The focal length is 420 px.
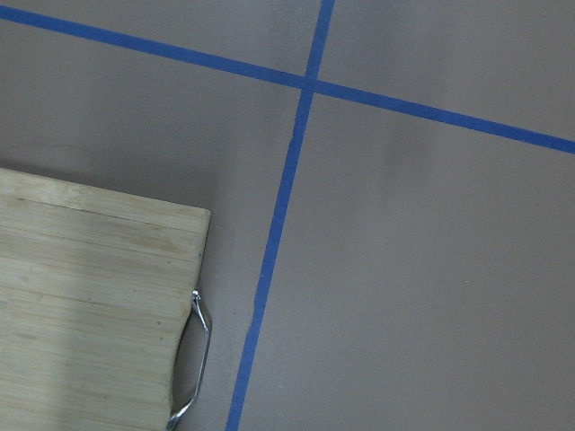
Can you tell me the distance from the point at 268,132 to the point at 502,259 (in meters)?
0.226

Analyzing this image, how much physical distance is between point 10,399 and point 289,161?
282mm

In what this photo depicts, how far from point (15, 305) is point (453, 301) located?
348mm

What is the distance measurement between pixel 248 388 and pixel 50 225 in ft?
0.660

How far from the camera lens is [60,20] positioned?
12.86 inches

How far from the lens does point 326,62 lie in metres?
0.341

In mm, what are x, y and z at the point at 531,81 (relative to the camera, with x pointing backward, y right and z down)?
(-352, 206, -113)

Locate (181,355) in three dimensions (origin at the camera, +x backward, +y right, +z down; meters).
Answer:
(-0.337, -0.087, 0.114)

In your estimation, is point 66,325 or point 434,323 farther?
point 434,323

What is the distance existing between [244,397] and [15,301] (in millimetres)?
192

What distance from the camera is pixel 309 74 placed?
0.340 meters

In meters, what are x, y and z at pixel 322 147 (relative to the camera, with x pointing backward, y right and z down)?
(-0.342, 0.028, -0.055)

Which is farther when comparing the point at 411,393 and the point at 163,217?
the point at 411,393

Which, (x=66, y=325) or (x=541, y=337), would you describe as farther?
(x=541, y=337)

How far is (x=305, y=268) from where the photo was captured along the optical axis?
1.127 ft

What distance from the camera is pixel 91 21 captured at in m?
0.328

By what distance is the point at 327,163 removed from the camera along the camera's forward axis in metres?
0.343

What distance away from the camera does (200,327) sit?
33.8 cm

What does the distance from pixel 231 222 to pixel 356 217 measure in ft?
0.338

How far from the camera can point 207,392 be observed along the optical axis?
340 mm

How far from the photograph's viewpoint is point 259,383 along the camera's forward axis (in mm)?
343
